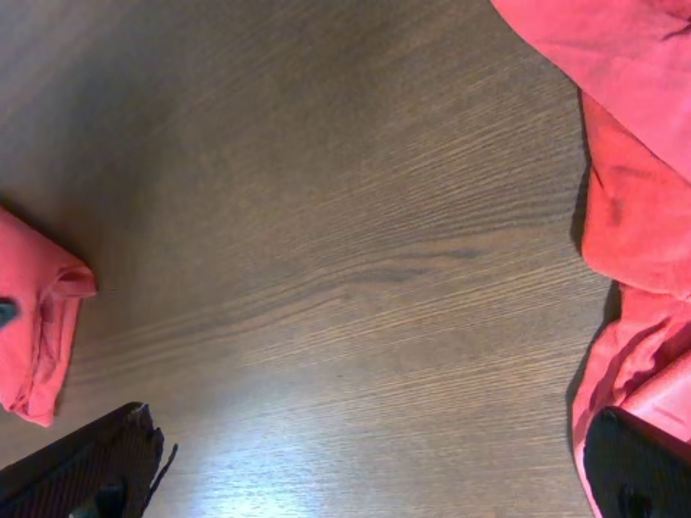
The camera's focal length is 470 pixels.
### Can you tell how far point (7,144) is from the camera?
480 millimeters.

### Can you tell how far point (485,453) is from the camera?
313 millimeters.

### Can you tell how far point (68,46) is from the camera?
419 millimeters.

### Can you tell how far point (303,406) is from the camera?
374 millimeters.

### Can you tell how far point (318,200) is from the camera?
334 millimeters.

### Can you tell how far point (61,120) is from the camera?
439 millimeters.

